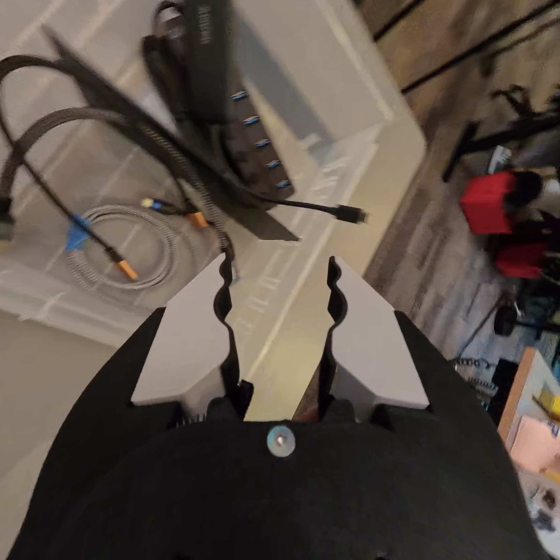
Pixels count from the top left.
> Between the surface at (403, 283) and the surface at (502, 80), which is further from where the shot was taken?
surface at (502, 80)
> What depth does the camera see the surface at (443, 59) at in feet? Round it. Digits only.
5
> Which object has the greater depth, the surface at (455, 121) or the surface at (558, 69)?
surface at (558, 69)
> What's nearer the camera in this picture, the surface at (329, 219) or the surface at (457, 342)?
surface at (329, 219)
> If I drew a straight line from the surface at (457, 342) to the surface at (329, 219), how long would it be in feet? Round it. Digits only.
9
